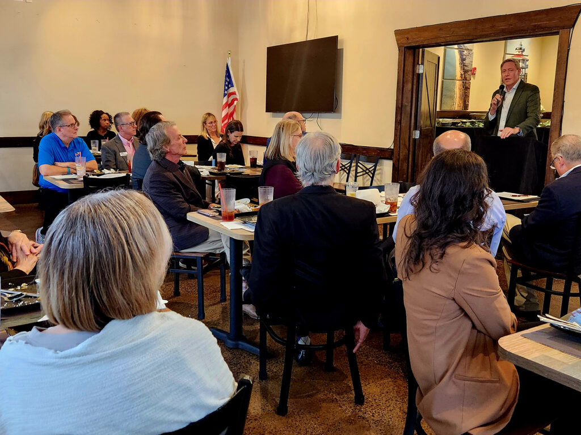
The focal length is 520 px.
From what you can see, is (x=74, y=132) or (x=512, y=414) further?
(x=74, y=132)

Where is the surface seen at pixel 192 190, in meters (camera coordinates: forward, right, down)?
(3.63, -0.69, -0.19)

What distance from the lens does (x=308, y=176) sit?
2377mm

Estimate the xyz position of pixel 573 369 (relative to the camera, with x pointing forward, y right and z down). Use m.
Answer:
(1.20, 0.66, 0.35)

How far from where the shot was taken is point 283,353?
2977mm

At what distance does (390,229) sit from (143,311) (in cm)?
294

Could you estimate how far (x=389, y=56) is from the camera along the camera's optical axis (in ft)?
20.6

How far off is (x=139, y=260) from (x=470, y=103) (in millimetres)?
9257

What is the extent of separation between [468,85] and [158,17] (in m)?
5.36

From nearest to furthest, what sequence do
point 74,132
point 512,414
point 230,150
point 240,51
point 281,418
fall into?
1. point 512,414
2. point 281,418
3. point 74,132
4. point 230,150
5. point 240,51

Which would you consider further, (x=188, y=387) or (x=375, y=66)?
(x=375, y=66)

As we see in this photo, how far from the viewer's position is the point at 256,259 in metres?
2.32

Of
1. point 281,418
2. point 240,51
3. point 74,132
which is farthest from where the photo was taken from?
point 240,51

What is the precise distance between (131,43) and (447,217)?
24.6ft

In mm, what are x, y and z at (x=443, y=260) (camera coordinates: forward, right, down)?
(1607, 478, 135)

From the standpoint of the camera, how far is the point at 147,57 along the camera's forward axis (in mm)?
8180

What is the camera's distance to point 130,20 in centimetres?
796

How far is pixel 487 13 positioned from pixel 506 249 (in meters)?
2.89

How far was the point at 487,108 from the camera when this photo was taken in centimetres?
948

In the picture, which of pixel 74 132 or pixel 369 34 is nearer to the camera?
pixel 74 132

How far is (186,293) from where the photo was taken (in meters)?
4.00

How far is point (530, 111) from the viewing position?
542 cm

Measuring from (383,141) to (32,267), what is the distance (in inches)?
196
